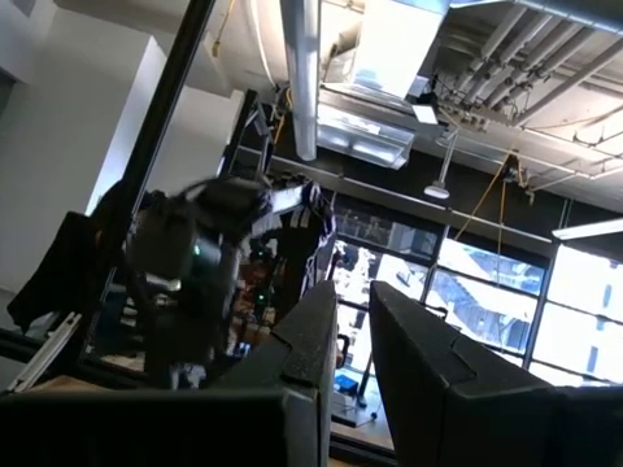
Q1. How far back from the lens is point 396,204? Use metres. Round it. Return JSON.
A1. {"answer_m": 4.5}

Q2. Point 400,269 is how far from the camera? Use metres. Round it. Return JSON.
A2. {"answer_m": 4.4}

Q3. How far from the camera would you say point 544,145 is? Use metres. Round it. Return JSON.
A3. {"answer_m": 3.6}

Q4. For this image, determine the depth of point 83,139. Use metres. Round it. Return JSON.
A4. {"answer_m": 3.7}

Q5. Which has more distance from the camera: point 101,94 or point 595,117? Return JSON.
A5. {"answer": "point 101,94"}

Q6. Find out if point 70,74 is farther than 2.6 metres from the camera
Return JSON.
A6. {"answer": true}

Q7. Compute the norm of the vector from point 70,74 to point 83,139. Use metres. Round it. Return JSON.
A7. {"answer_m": 0.6}

